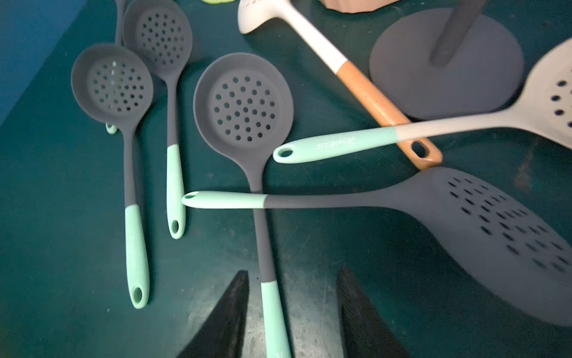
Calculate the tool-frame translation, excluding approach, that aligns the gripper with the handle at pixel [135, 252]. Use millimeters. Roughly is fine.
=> Left by 168 millimetres, down by 90 millimetres.
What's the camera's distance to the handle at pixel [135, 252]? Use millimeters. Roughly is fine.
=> ~222 millimetres.
